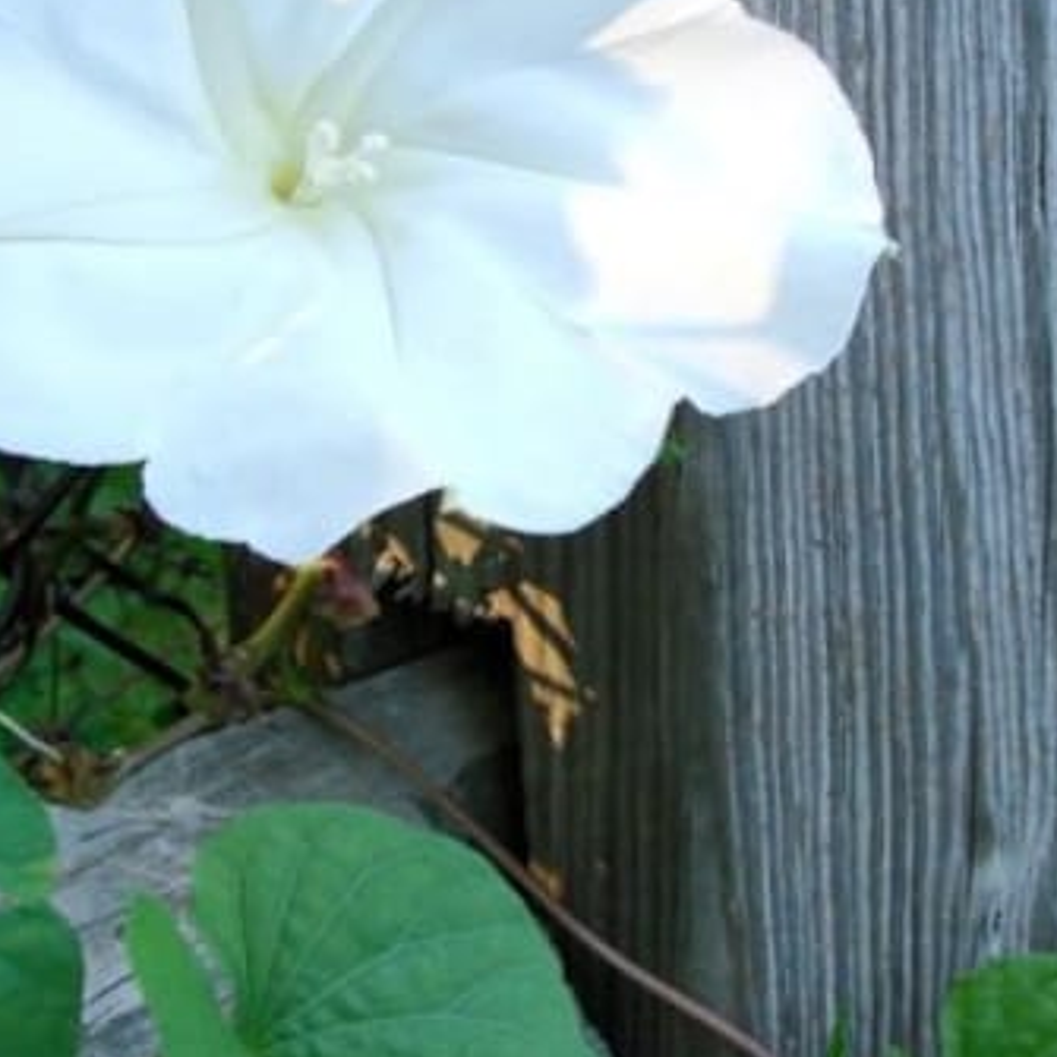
Question: How far are the white moonflower bloom at (345, 105) and the flower center at (326, 165) from each other? Use cm.
Answer: 1.2 cm.

